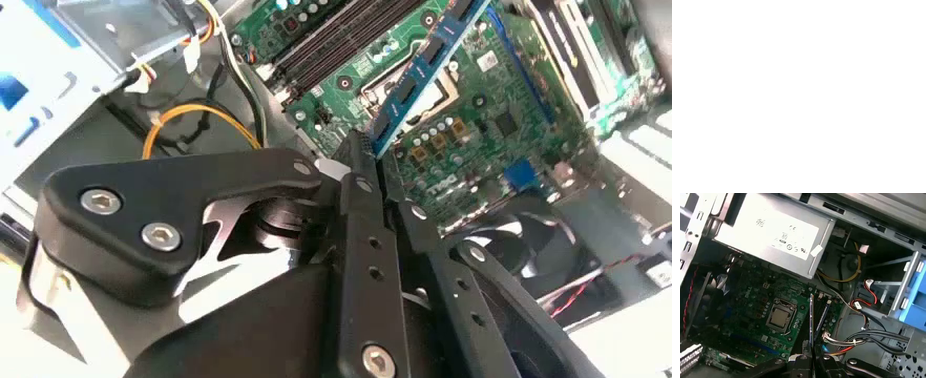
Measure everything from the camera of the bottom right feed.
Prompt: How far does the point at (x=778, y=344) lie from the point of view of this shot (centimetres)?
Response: The point at (x=778, y=344) lies at roughly 33.3 centimetres from the camera.

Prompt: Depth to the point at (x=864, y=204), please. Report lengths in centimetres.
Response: The distance from the camera to the point at (x=864, y=204) is 19.7 centimetres.

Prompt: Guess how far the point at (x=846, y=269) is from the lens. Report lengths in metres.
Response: The distance between the lens and the point at (x=846, y=269) is 0.340 metres.

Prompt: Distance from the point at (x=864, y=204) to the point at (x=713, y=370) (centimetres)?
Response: The estimated distance from the point at (x=864, y=204) to the point at (x=713, y=370) is 38.0 centimetres.

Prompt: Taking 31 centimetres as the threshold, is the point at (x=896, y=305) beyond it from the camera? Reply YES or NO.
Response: NO

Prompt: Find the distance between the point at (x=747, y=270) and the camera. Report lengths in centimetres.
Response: Looking through the camera, the point at (x=747, y=270) is about 32.3 centimetres away.

